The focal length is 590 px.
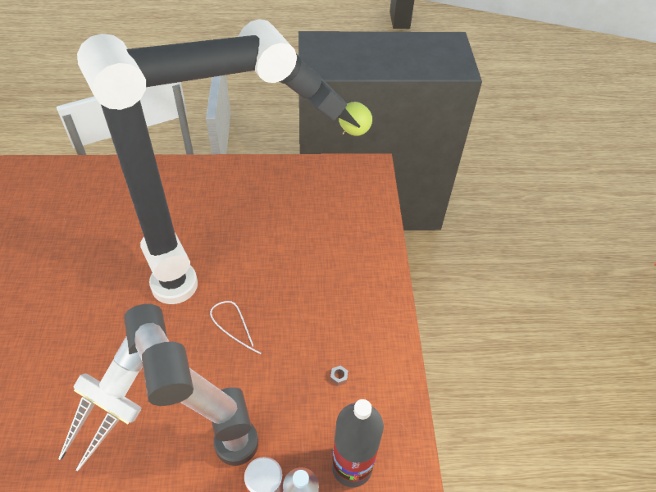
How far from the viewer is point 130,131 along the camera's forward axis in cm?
110.1

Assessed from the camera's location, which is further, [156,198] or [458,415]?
[458,415]

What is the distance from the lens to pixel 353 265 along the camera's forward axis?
1609mm

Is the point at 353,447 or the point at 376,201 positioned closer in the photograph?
the point at 353,447

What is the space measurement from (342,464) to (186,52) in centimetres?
84.2

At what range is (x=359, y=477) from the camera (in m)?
1.195

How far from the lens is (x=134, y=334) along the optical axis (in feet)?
3.531

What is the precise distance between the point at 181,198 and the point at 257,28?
0.682 meters

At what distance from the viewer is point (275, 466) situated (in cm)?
115.7

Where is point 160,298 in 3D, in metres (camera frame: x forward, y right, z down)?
(1.496, -0.427, 0.132)

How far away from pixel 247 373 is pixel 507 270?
1609 millimetres

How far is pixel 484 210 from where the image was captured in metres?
2.867

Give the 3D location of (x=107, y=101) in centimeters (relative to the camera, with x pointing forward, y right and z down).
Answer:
(101.6, -38.2, -25.0)

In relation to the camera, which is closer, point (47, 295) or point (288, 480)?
point (288, 480)

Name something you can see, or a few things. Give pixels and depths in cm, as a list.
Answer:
- bottle (301,480): 109.7 cm
- nut (339,371): 139.8 cm

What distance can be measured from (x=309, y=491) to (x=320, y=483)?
0.451 feet

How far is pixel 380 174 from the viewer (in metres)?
1.833

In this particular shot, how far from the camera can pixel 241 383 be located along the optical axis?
1.383 meters
